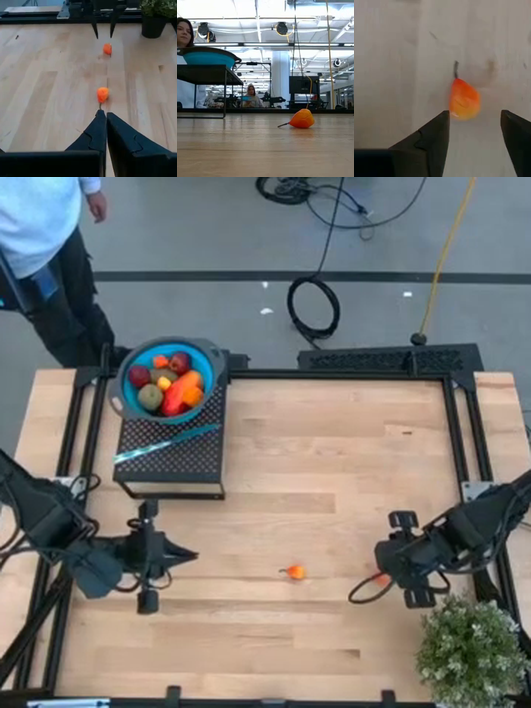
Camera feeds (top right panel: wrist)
What left/right and up/down correction puts the thin stem at column 456, row 70 dead ahead of the jaws?
left by 1.4 cm, up by 1.8 cm
how far ahead along the gripper direction is the thin stem at column 456, row 70
approximately 5.9 cm
